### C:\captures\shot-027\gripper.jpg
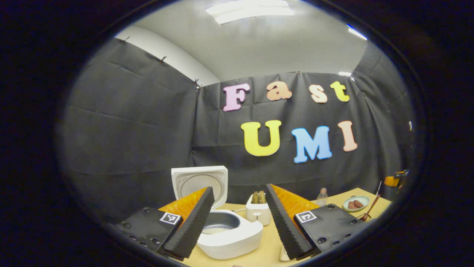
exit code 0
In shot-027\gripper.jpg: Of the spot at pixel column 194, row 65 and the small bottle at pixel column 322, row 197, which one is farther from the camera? spot at pixel column 194, row 65
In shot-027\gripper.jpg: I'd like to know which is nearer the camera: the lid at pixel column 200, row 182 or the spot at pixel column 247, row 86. lid at pixel column 200, row 182
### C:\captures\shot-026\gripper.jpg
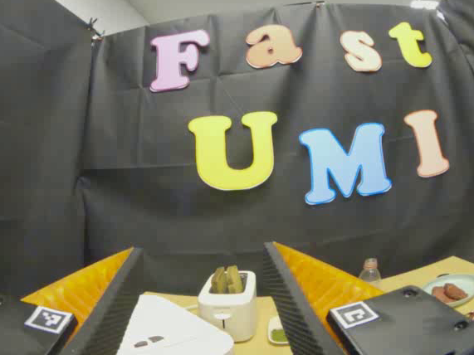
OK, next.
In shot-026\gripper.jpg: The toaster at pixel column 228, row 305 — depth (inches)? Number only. 22.4
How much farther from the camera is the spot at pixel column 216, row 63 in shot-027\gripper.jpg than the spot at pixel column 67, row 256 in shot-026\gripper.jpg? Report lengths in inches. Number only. 61.4
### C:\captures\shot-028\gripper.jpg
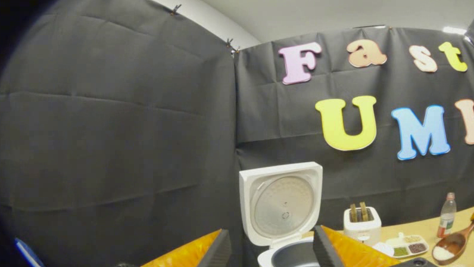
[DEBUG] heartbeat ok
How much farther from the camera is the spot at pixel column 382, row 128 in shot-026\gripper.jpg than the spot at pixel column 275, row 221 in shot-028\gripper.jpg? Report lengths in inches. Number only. 16.1
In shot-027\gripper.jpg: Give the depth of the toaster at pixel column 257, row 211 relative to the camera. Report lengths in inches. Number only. 19.1
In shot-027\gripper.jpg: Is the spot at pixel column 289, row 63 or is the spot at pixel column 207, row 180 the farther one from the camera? spot at pixel column 289, row 63
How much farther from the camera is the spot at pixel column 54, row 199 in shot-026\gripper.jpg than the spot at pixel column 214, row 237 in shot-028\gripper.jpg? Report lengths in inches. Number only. 30.9
